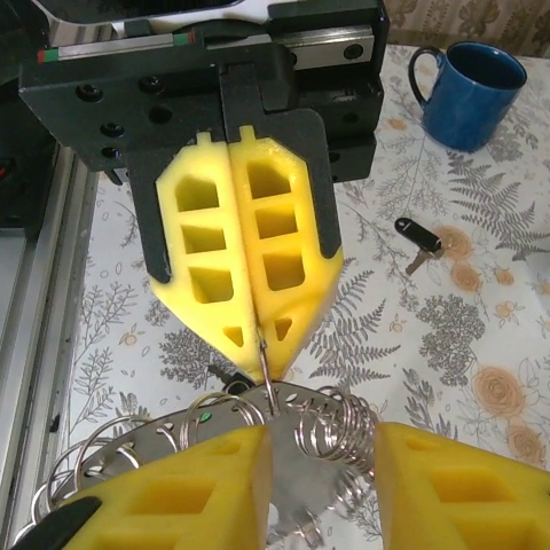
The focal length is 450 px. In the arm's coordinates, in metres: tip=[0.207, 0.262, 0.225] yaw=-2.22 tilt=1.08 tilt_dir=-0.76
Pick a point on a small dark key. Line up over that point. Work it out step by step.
Small dark key: pixel (408, 228)
Where the gripper would land: (251, 543)
Gap right in the image ≈ 0.129 m
Gap up in the image ≈ 0.256 m
Image right, in the arm's axes = (cos(yaw), sin(yaw)) = (cos(-2.22), sin(-2.22)) = (-0.605, -0.797)
Image up, in the arm's axes = (-sin(yaw), cos(yaw)) = (0.797, -0.605)
Move = gap right · image right + gap up · image up = 0.129 · (-0.605, -0.797) + 0.256 · (0.797, -0.605) = (0.126, -0.258) m
Goal = tip + move = (0.207, 0.262) + (0.126, -0.258) = (0.333, 0.004) m
Distance to move = √(0.126² + (-0.258)²) = 0.287 m
Lined up before the move (within 0.02 m)? 0.287 ≥ 0.02, so no
